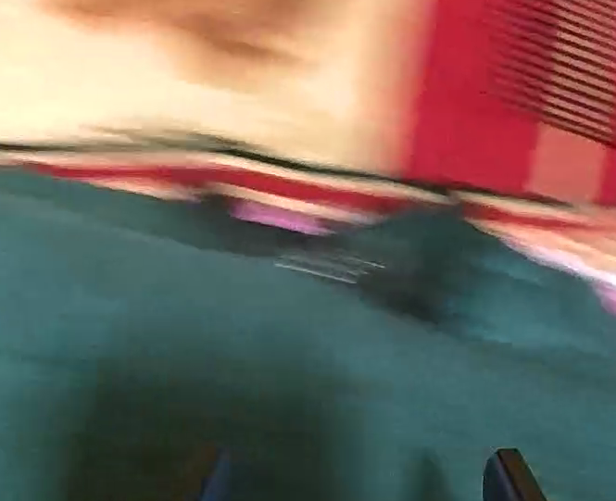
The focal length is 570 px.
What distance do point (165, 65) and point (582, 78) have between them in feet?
0.891

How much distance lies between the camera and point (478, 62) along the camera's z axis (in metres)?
0.338

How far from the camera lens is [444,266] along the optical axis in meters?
0.320

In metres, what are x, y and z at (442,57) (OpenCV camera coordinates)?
(0.080, -0.121, 0.333)

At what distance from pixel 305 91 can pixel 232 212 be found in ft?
0.267

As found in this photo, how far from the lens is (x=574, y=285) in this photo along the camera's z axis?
1.165 feet

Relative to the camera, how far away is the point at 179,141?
0.318 metres

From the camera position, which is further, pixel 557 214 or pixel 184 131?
pixel 557 214

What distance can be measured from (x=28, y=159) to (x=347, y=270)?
19.7 centimetres

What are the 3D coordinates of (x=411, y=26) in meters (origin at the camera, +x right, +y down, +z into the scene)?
(0.060, -0.138, 0.326)

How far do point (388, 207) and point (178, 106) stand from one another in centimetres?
13.9

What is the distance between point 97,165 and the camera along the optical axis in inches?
12.32

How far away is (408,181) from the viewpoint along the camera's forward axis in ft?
1.135

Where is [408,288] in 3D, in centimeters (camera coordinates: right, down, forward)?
(5.3, 2.0, 29.9)

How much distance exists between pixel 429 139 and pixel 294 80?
90 mm

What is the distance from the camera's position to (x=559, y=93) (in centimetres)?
35.1

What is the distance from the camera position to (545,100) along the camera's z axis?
0.350 meters

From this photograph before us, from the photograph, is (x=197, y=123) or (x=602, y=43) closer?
(x=197, y=123)

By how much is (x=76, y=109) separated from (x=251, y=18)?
11.2cm

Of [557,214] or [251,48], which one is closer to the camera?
[251,48]

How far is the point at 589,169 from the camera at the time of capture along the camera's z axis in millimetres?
365
